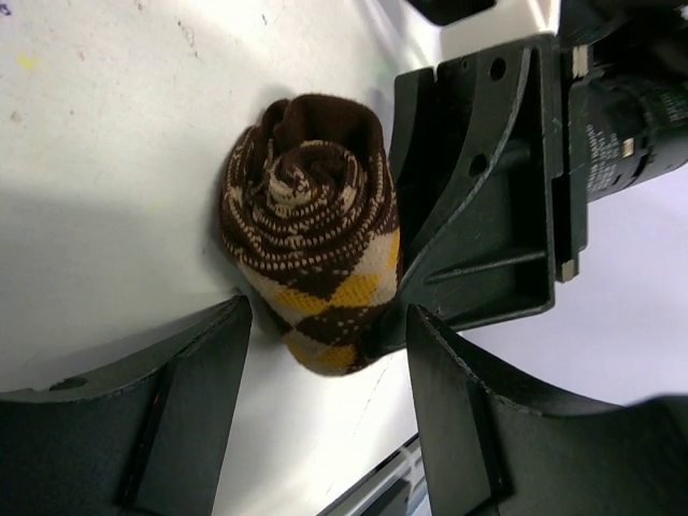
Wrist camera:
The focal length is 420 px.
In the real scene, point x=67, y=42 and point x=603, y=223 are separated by 512 millimeters, point to point.
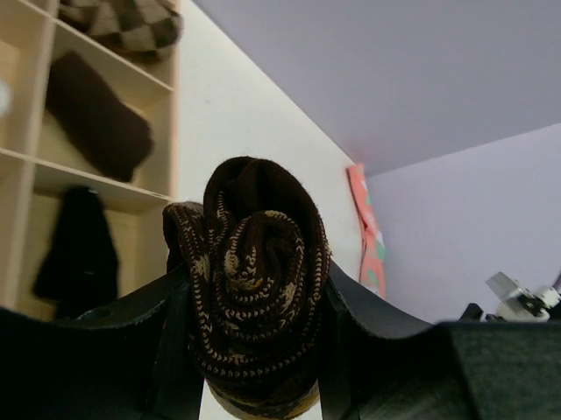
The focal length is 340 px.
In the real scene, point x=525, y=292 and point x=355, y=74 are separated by 435 millimeters, point to point.
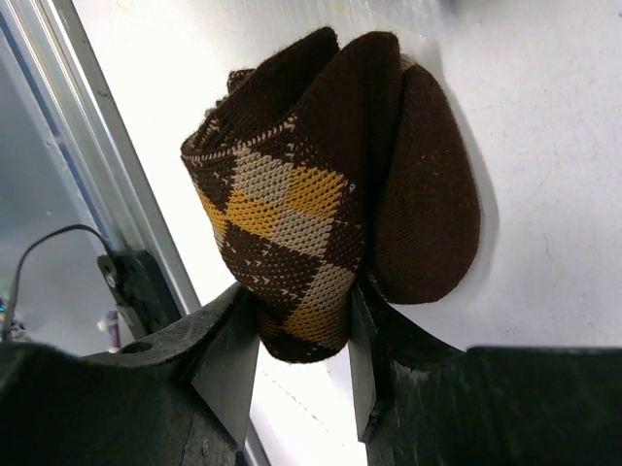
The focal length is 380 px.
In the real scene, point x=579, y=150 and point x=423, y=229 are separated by 44 millimeters, point to point.
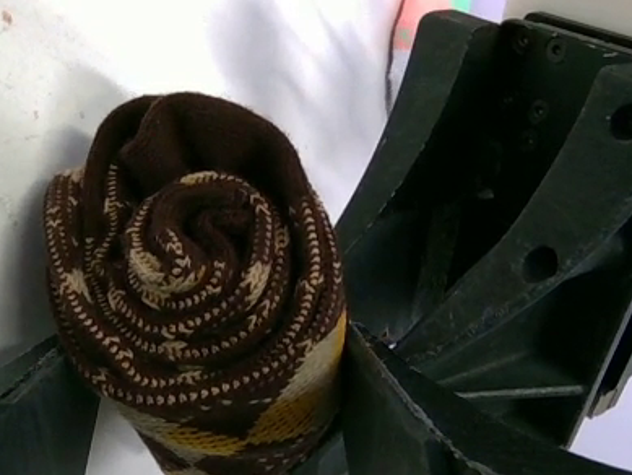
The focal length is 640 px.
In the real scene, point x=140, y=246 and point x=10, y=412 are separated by 36 millimeters, point to point.
